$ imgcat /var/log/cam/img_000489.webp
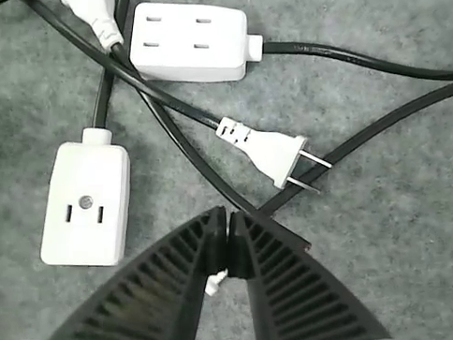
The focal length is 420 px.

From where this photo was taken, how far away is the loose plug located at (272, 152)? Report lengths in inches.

7.1

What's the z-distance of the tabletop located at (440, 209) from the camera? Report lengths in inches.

7.1

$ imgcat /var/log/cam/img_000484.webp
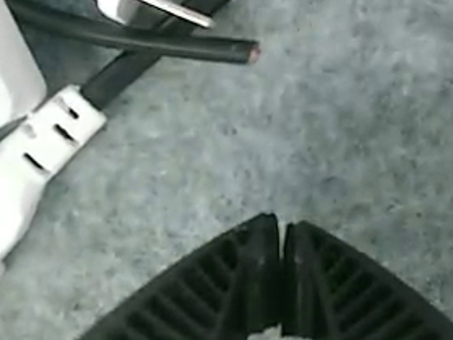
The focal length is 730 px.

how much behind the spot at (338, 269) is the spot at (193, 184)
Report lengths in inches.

1.1

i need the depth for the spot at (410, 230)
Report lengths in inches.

5.6

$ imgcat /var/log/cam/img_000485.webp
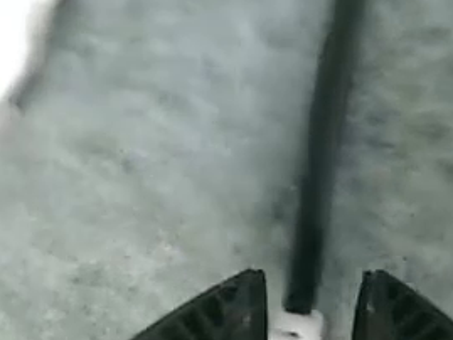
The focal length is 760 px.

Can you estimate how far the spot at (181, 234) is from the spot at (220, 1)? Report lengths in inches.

1.6

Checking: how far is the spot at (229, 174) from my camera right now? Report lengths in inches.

5.0

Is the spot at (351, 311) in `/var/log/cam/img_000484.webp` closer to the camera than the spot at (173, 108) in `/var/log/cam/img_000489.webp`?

Yes.

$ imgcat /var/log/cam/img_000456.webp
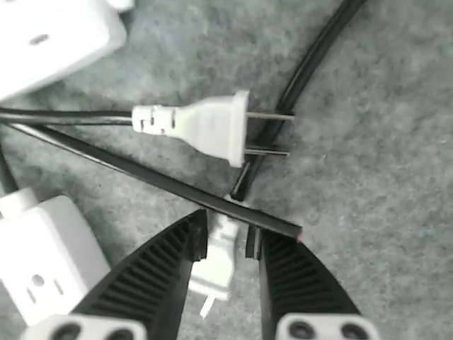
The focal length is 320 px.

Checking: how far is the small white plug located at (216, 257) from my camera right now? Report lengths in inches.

4.7

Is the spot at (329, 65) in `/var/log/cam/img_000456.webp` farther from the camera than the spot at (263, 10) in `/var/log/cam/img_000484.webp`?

No.

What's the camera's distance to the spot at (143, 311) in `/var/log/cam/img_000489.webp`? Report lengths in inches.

3.6

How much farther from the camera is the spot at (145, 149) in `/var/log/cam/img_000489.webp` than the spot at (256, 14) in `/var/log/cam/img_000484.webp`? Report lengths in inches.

2.3

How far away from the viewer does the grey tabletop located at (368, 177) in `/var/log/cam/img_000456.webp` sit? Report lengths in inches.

4.6

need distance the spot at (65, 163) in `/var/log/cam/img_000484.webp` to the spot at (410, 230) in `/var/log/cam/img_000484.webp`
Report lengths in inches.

2.6

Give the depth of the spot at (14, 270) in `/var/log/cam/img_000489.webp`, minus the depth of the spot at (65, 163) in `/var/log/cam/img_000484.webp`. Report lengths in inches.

2.2

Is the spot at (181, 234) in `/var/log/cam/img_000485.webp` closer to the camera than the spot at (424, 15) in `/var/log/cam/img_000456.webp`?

No.

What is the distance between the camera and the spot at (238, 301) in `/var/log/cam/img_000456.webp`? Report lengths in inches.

5.5

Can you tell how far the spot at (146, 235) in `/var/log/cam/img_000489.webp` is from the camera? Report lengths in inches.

7.6

